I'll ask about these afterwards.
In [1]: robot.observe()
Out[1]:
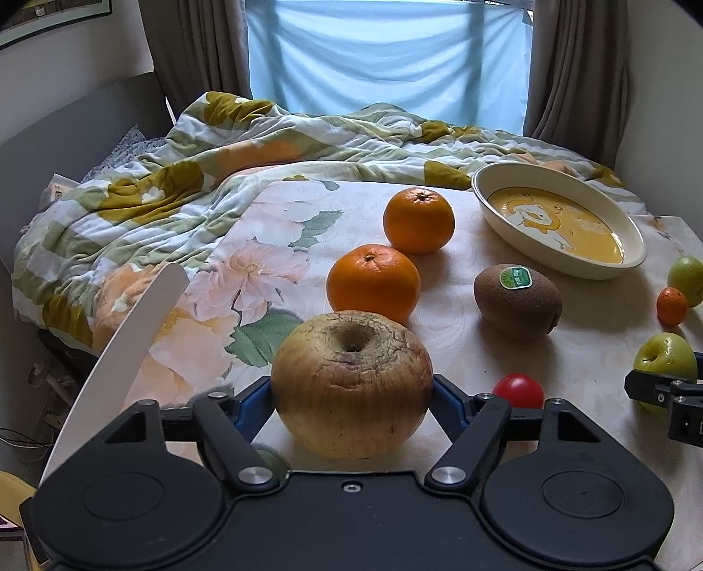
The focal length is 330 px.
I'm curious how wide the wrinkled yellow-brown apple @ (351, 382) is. Best guess: 0.063 m.
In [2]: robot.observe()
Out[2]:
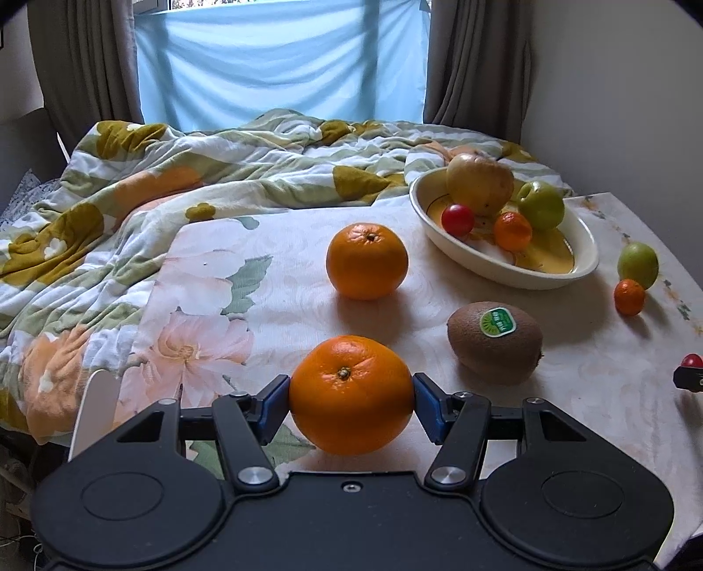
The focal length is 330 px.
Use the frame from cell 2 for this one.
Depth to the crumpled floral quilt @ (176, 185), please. 0.689 m.
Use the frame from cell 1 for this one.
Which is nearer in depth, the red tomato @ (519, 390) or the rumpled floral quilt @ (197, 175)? It looks like the red tomato is nearer.
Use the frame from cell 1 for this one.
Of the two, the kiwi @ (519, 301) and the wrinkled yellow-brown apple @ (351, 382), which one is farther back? Looks like the kiwi.
